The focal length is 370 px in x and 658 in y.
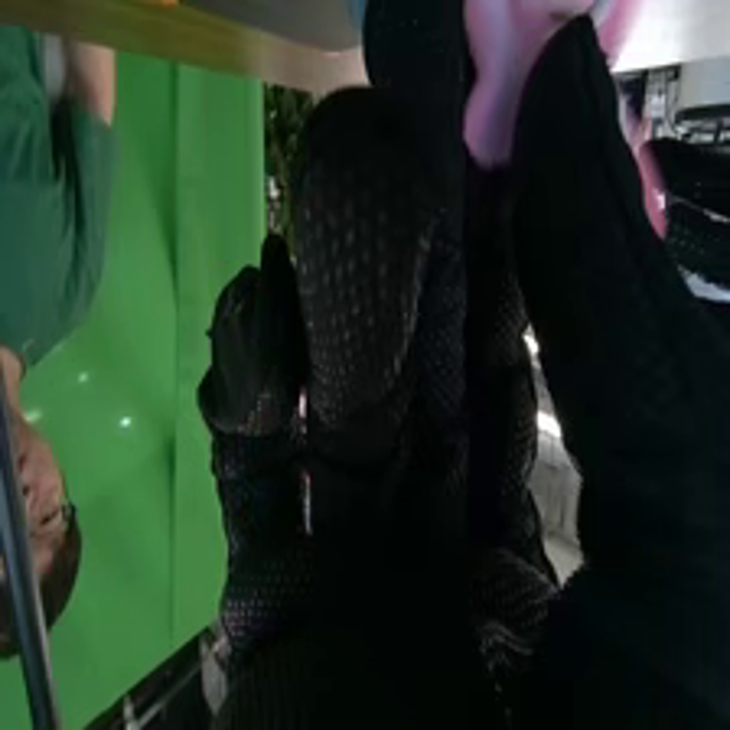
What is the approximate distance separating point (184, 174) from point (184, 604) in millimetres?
717

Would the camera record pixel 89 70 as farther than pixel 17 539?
Yes

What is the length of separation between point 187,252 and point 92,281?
331mm

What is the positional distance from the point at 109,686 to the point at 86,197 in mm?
806

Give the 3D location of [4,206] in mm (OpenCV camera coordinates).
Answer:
(-560, -134, 563)

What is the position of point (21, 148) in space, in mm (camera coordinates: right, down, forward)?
(-547, -190, 576)

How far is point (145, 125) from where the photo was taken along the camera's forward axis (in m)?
0.92

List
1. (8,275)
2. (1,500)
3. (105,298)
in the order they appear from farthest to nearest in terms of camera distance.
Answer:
(105,298), (8,275), (1,500)

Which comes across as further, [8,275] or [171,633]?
[171,633]

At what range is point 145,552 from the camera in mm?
1038

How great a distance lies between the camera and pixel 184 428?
3.481 ft

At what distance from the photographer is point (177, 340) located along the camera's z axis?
3.353ft

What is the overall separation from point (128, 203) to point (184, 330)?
22.5 cm

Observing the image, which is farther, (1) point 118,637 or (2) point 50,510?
(1) point 118,637

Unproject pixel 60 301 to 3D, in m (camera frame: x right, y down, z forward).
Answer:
(-0.552, -0.061, 0.653)

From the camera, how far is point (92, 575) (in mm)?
962

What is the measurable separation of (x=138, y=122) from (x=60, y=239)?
35.5 cm

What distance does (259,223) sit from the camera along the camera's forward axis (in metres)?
1.13

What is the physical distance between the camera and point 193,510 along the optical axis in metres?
1.10

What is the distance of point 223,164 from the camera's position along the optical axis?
1049 mm

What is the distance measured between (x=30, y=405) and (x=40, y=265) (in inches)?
13.41

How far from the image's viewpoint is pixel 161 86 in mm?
935

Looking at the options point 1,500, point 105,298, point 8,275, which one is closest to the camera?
point 1,500
